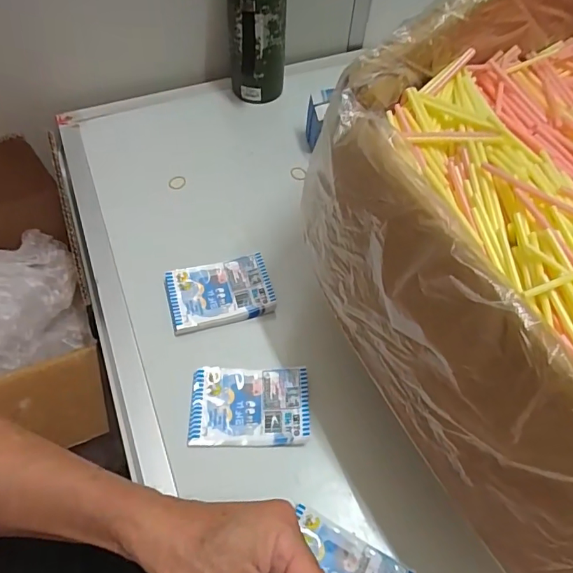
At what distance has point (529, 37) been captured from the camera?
35.4cm

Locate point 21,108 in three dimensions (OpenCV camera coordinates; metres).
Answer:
(-0.311, -0.209, 0.542)

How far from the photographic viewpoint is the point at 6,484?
29.4cm

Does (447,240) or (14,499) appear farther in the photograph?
(14,499)

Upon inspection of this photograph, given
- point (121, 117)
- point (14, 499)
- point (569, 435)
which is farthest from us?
point (121, 117)

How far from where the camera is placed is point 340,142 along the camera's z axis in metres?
0.291

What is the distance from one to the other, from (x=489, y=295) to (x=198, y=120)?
20.62 inches

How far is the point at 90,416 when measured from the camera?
59.8cm

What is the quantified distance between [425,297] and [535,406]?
74 mm

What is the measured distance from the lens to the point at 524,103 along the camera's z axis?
12.93 inches

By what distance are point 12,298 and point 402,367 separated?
22.20 inches

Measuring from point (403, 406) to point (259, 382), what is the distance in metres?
0.172

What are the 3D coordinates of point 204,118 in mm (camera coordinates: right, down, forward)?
(-114, -234, 643)

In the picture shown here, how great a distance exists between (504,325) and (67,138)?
2.033 feet

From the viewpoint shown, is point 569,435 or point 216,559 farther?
point 216,559

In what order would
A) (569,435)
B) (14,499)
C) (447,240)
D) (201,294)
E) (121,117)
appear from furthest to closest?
(121,117)
(201,294)
(14,499)
(447,240)
(569,435)

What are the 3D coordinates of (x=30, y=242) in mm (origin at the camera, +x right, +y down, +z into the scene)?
(-381, -66, 685)

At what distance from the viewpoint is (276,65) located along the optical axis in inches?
24.39

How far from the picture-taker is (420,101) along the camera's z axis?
322 mm

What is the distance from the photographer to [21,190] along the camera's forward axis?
2.212ft

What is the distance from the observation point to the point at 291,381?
1.440ft

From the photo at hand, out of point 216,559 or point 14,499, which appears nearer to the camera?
point 216,559

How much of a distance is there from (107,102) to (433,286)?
1.893ft
